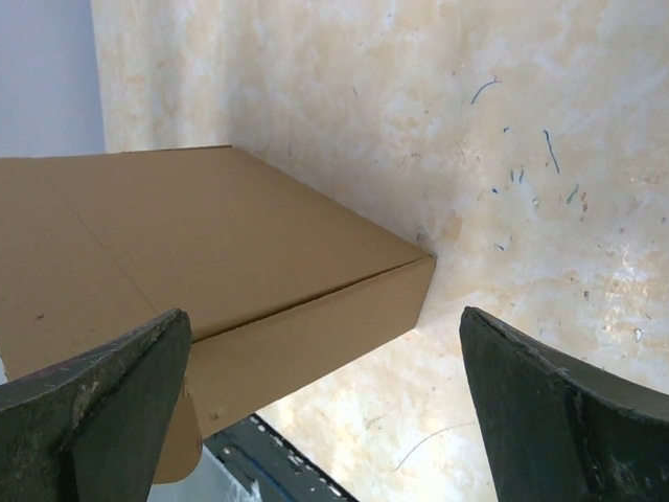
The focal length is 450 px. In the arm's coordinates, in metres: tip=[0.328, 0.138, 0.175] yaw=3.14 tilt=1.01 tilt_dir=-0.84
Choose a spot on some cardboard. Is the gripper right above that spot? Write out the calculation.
Cardboard: pixel (113, 237)
Where the gripper would land: (533, 254)
Gap right in the image ≈ -0.161 m
Gap up in the image ≈ 0.009 m
Image right, in the arm's axes = (cos(yaw), sin(yaw)) = (cos(3.14), sin(3.14)) = (-1.000, 0.002)
Image up, in the arm's axes = (-sin(yaw), cos(yaw)) = (-0.002, -1.000)
Move = gap right × image right + gap up × image up = -0.161 × (-1.000, 0.002) + 0.009 × (-0.002, -1.000) = (0.161, -0.009) m
Target = tip + move = (0.328, 0.138) + (0.161, -0.009) = (0.489, 0.129) m
Length of the move = √(0.161² + (-0.009)²) = 0.161 m
Lined up (within 0.02 m)? 0.161 ≥ 0.02, so no
